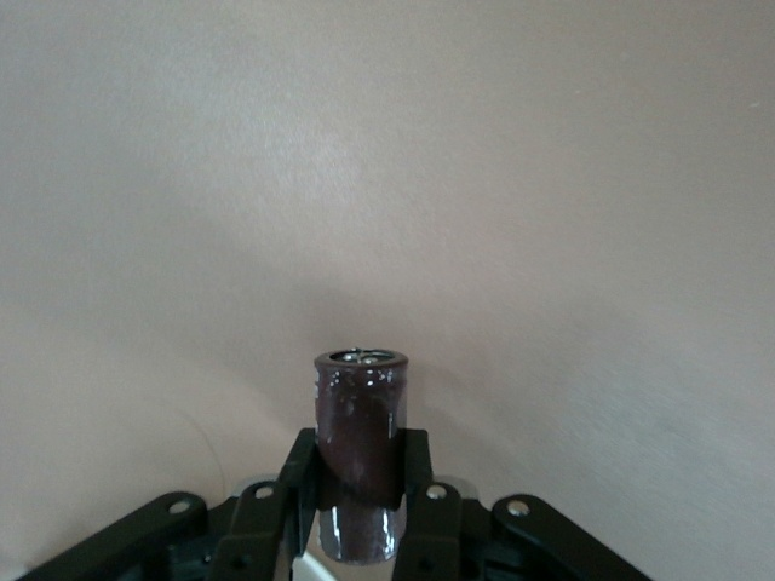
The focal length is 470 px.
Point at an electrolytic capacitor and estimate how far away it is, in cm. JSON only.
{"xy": [360, 454], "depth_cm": 13.9}
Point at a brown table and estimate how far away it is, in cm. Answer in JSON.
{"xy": [388, 182], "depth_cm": 19.5}
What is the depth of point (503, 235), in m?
0.194
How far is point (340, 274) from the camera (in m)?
0.199
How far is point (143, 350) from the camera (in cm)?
20.6
